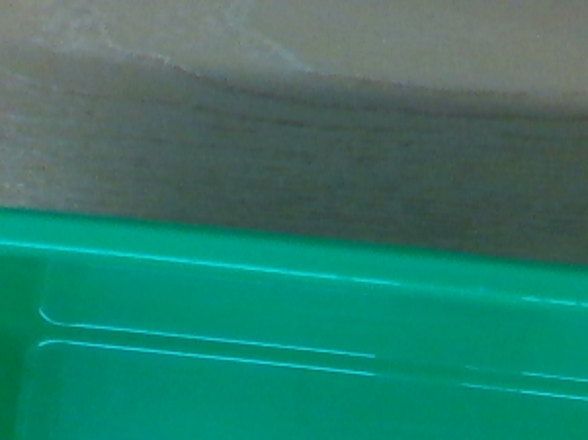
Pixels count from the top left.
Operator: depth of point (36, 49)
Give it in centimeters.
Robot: I'd estimate 45.6 centimeters.
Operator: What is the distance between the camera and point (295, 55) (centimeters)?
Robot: It's 44.7 centimeters away.
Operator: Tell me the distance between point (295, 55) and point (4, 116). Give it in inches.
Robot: Straight line: 4.4 inches.
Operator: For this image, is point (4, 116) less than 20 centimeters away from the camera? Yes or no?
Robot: No.
